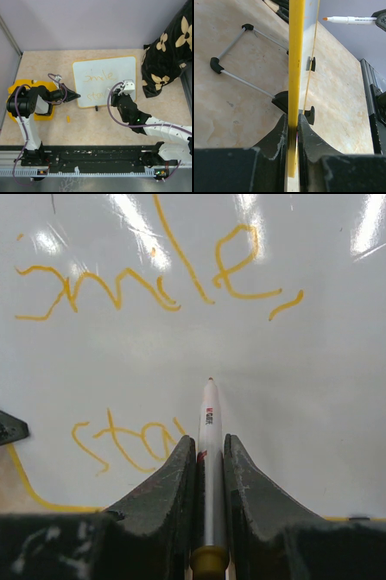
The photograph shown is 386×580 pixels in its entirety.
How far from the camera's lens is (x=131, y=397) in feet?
0.844

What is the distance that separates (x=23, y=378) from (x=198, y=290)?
0.483ft

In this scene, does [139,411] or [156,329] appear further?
[139,411]

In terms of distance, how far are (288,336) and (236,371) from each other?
1.52 inches

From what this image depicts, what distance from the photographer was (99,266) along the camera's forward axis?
225 mm

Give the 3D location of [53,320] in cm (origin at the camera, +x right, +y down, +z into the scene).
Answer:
(-9.0, -4.3, 25.0)

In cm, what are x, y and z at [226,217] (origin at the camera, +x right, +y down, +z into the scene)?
(1.7, -8.9, 19.4)

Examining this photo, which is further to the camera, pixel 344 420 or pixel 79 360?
pixel 79 360

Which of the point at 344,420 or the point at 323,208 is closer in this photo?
the point at 323,208

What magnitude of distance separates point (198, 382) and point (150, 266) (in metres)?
0.075

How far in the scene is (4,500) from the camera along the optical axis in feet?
1.233

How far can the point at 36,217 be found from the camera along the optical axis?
0.224 metres

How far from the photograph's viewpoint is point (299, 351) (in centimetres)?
21.0

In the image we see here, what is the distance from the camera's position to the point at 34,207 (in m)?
0.222

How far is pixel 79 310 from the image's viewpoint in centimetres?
24.1

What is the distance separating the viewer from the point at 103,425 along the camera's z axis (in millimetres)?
274

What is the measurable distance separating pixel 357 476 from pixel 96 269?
20.5 cm

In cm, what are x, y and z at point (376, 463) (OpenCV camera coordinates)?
(11.4, 4.7, 22.2)

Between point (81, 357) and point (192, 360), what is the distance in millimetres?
78

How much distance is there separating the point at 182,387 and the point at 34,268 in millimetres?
117

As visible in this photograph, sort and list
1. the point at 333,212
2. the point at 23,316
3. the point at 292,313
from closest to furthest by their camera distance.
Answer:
1. the point at 333,212
2. the point at 292,313
3. the point at 23,316

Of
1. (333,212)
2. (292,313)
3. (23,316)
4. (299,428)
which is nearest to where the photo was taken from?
(333,212)

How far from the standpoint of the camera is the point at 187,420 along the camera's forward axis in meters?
0.252
